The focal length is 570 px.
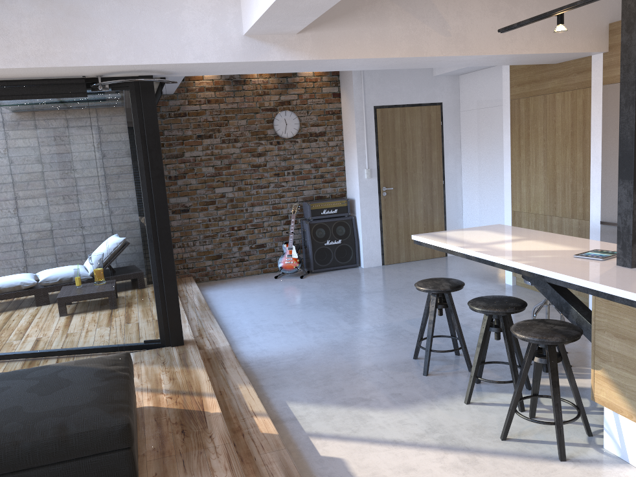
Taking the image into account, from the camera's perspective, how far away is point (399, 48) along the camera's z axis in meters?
4.19

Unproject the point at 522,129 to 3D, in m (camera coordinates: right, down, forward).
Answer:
(2.08, -1.11, 5.88)

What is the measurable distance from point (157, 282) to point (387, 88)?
4.44 m

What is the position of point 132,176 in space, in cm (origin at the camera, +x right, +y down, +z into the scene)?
(-139, -47, 430)

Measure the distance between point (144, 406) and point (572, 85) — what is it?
444cm

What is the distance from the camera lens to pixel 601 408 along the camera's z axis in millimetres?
3427

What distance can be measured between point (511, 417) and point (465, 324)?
2.05 meters

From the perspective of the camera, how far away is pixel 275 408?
372cm

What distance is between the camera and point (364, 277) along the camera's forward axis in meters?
7.23

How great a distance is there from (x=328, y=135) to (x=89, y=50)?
15.0ft

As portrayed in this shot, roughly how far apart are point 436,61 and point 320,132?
3352 millimetres

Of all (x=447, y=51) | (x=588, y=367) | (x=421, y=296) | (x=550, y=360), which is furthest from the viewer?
(x=421, y=296)

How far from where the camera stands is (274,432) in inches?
126

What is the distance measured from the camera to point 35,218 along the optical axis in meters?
4.33

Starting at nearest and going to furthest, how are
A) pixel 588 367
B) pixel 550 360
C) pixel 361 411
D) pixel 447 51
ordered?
pixel 550 360
pixel 361 411
pixel 588 367
pixel 447 51

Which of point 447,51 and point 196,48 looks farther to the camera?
point 447,51

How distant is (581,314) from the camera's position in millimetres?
3424

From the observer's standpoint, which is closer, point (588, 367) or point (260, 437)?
point (260, 437)

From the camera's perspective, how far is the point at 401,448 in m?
3.13

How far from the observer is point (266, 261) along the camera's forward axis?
7810 millimetres

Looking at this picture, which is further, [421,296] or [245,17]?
[421,296]

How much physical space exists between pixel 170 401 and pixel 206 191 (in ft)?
14.2

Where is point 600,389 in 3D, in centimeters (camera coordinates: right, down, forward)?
(140, 76, 286)
